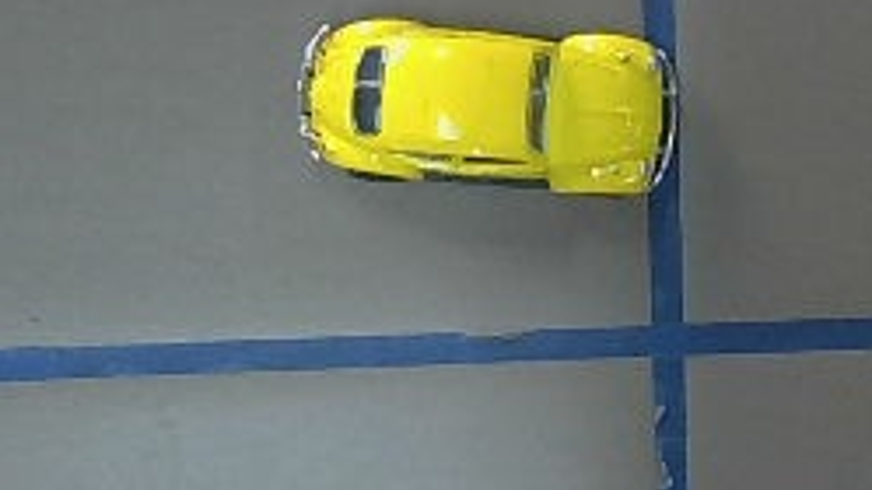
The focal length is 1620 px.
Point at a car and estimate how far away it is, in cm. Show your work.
Position in the image: (485, 106)
Endpoints: (298, 94), (676, 119)
Size in the image = √((676 - 298)² + (119 - 94)²) = 379 px
Physical size ≈ 11.3 cm
Depth = focal length × physical size / size in the image = 1620 × 11.3 / 379 = 48.3 cm
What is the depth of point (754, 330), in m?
0.503
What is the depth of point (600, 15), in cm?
49.8
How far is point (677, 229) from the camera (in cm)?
50.2
